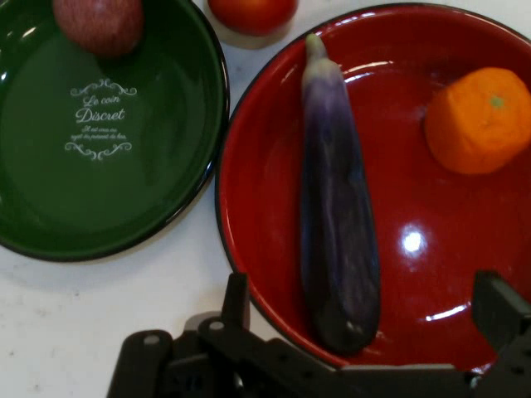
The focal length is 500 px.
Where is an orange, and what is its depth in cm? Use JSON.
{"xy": [479, 121], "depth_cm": 31.1}
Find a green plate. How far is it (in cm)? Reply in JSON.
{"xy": [99, 200], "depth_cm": 38.4}
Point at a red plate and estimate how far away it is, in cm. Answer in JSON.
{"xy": [265, 208], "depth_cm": 36.4}
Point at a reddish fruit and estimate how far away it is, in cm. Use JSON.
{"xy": [98, 24], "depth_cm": 35.0}
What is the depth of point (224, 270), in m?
0.364
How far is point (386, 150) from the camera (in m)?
0.363
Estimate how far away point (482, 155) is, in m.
0.318
